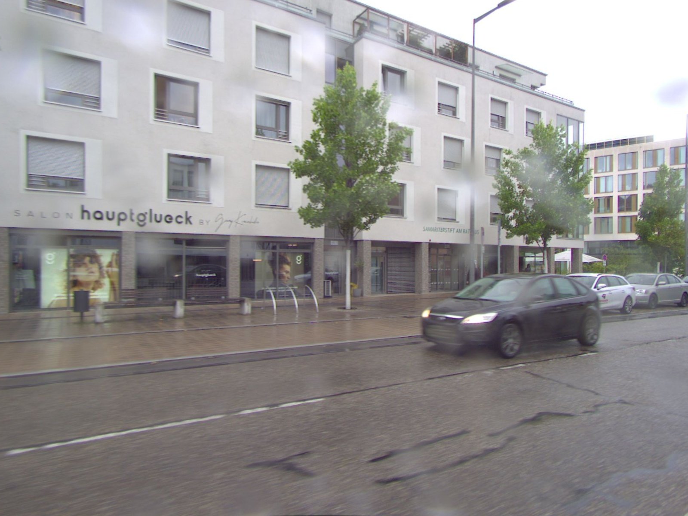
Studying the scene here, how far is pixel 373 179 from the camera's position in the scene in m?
15.4

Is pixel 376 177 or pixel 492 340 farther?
pixel 376 177

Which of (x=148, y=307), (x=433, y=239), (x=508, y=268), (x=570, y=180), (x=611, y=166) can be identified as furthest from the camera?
(x=611, y=166)

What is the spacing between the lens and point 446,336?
8431mm

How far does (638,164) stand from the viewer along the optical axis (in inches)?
2755

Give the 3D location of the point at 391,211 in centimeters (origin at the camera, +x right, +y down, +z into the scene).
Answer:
(263, -248, 2357)

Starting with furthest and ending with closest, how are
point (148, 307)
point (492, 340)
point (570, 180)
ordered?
point (570, 180)
point (148, 307)
point (492, 340)

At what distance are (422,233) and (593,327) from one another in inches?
603

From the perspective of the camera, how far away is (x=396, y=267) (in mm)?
24852

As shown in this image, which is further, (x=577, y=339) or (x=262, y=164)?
(x=262, y=164)

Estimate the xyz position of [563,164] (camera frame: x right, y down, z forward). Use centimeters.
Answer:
(1129, -466, 2251)

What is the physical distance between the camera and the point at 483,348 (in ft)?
26.2

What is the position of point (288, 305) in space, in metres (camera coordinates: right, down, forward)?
(-2.07, 1.69, 15.63)

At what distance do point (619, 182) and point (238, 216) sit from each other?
240ft

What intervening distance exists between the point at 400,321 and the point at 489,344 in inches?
167

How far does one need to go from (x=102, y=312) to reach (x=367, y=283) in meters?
13.4

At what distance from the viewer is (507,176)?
24.2 metres

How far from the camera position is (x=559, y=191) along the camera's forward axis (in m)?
22.2

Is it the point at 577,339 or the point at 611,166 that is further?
the point at 611,166

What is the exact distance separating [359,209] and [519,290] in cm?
704

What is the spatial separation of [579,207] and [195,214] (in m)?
19.5

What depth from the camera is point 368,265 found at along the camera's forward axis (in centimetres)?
2232

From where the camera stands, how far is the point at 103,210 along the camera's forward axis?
15.5 m
